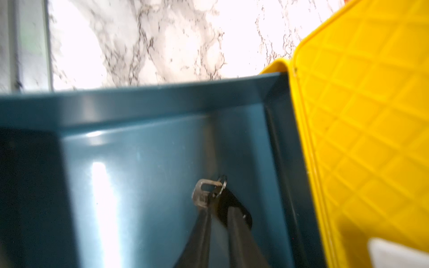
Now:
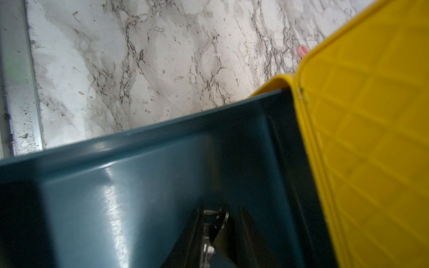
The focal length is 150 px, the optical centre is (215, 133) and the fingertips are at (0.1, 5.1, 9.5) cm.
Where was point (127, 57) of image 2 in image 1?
[138, 42]
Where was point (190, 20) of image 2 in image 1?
[199, 16]
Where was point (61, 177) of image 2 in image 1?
[78, 135]
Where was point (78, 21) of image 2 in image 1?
[94, 3]
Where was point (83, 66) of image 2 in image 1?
[96, 45]
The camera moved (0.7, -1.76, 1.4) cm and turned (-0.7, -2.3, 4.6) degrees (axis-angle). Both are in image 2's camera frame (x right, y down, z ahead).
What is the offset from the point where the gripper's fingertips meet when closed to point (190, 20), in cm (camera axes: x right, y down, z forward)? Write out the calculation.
Same point in image 1: (199, 16)
Lens distortion: small
With the camera's turn undone = (199, 16) rotated by (0.7, 2.3, -4.6) degrees = (196, 15)
Shift in x = 196 - 190 = 6 px, too small to triangulate
Depth by eye: about 22.3 cm
Right of the camera: about -3.7 cm
Down from the camera: about -15.6 cm
Offset = (right, down, depth) - fingertips = (-3.7, -15.6, 22.3) - (0.1, 5.1, 9.5) = (-3.8, -20.7, 12.8) cm
If I closed now, would that point be between the fingertips? no
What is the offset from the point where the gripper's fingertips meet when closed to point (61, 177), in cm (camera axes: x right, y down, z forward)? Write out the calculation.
Same point in image 1: (78, 135)
Lens distortion: small, but non-square pixels can throw off triangulation
Depth by eye: about 9.1 cm
Right of the camera: about -9.3 cm
Down from the camera: about 2.5 cm
Offset = (right, down, depth) - fingertips = (-9.3, 2.5, 9.1) - (0.1, 5.1, 9.5) = (-9.4, -2.6, -0.4) cm
If I closed now, would that point be between the fingertips? no
